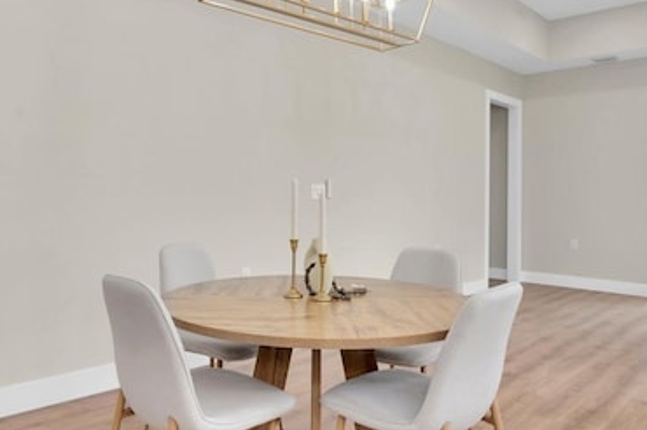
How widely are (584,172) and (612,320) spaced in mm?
2191

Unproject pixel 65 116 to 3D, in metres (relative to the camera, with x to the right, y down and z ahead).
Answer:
(-1.33, -0.51, 2.77)

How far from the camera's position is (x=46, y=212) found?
107 inches

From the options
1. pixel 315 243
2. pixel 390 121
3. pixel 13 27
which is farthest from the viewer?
pixel 390 121

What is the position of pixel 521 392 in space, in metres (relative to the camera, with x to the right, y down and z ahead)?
(1.07, 0.97, 3.26)

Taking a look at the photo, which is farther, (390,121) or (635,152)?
(635,152)

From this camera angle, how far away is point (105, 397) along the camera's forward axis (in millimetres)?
2897

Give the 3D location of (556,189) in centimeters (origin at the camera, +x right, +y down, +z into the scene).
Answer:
(271, -30, 703)

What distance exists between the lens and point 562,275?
7.00m

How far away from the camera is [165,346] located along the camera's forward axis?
4.64 ft

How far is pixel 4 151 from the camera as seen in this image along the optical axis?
100 inches

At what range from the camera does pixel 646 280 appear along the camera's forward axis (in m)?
6.45

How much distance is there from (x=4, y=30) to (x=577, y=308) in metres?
5.33

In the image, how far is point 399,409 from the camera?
168 cm

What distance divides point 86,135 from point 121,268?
752 mm

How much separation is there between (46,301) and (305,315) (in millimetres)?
1617

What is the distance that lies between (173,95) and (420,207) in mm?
2915

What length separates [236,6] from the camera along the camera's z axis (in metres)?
3.78

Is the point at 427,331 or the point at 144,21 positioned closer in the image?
the point at 427,331

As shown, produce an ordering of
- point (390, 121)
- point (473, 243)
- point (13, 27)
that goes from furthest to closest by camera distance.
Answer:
point (473, 243)
point (390, 121)
point (13, 27)

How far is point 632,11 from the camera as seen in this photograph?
19.9 feet

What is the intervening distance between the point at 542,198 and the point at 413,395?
5.87 m

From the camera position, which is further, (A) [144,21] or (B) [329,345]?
(A) [144,21]
